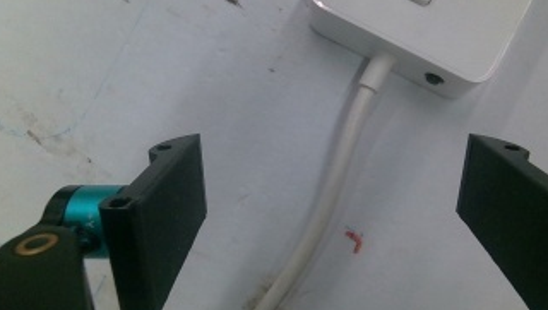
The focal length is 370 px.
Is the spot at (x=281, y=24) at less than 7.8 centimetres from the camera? No.
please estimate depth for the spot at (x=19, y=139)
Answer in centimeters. Estimated at 20.0 centimetres.
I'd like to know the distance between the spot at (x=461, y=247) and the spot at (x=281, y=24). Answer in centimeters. That's roughly 13.9 centimetres.
